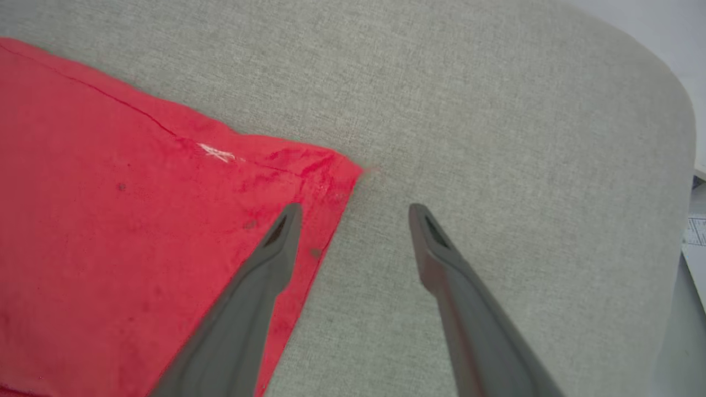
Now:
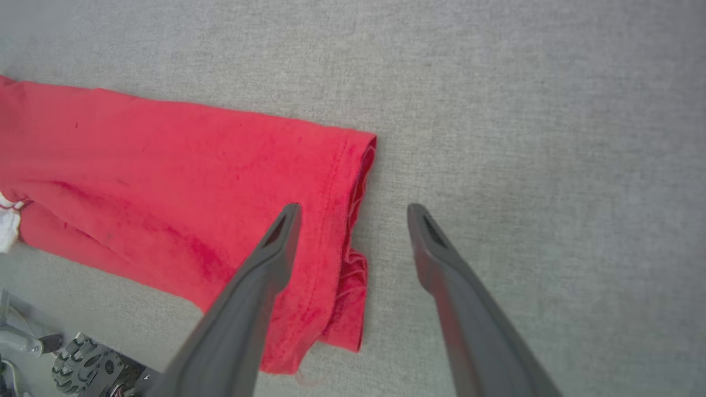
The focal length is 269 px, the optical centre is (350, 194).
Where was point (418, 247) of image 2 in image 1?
on the gripper
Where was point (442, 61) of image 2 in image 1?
[343, 318]
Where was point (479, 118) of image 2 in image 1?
[360, 377]
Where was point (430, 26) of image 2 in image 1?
[342, 280]
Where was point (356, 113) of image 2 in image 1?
hidden
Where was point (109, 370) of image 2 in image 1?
out of view
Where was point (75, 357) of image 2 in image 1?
out of view
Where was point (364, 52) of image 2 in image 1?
hidden
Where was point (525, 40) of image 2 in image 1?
[413, 317]
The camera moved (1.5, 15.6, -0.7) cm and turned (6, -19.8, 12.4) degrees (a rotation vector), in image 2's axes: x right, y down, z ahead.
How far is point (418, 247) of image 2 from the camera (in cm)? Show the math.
In image 1: it moves with the camera, so can't triangulate
Estimated depth ≈ 9.1 cm
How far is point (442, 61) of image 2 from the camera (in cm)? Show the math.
In image 1: (343, 318)
Lens distortion: small
Without the rotation = (343, 318) rotated by (-6, 19.8, -12.4) degrees = (476, 352)
Shift in y = 352 - 61 = 291 px
Pixels from centre = 352 - 194 = 158 px
Depth = (focal length × move down - pixels from centre × move ahead) / shift = (269 × 15.6 - 158 × (-0.7)) / 291 = (4196.4 - (-110.6)) / 291 = 4307 / 291 = 14.8 cm
